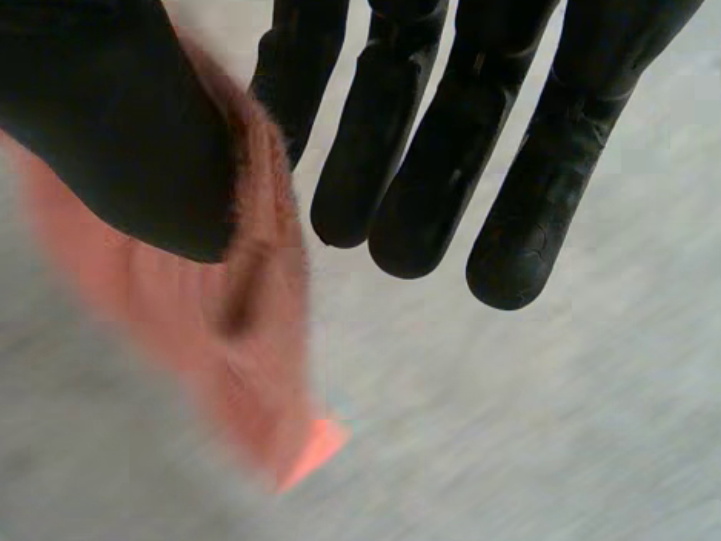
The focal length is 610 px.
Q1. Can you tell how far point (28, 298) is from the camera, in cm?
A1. 57.8 centimeters

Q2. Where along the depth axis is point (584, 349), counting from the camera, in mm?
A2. 591 millimeters

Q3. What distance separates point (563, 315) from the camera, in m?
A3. 0.594 meters

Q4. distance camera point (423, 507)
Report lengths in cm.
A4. 57.3 centimeters

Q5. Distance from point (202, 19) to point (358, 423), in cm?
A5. 43.4 centimeters

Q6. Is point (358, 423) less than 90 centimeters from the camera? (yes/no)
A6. yes

